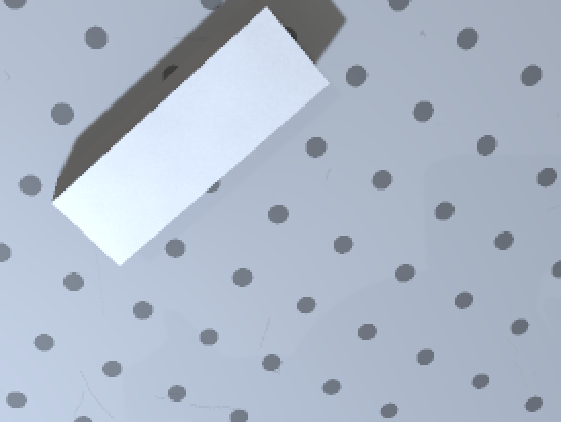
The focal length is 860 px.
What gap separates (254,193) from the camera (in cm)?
24.8

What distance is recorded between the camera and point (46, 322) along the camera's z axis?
0.826 feet

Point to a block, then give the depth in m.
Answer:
(189, 132), 0.218 m

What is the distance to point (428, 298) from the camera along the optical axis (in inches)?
10.58

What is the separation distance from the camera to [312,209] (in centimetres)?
25.2

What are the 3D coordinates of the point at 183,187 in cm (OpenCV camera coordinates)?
(-2.5, -0.6, 22.2)

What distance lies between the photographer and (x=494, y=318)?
27.5 centimetres

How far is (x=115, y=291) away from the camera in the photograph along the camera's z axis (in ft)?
0.826

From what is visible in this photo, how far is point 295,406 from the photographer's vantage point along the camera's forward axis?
0.904 feet

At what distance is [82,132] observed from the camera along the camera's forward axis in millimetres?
234

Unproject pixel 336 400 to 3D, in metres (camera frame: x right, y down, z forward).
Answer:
(0.018, 0.062, 0.277)
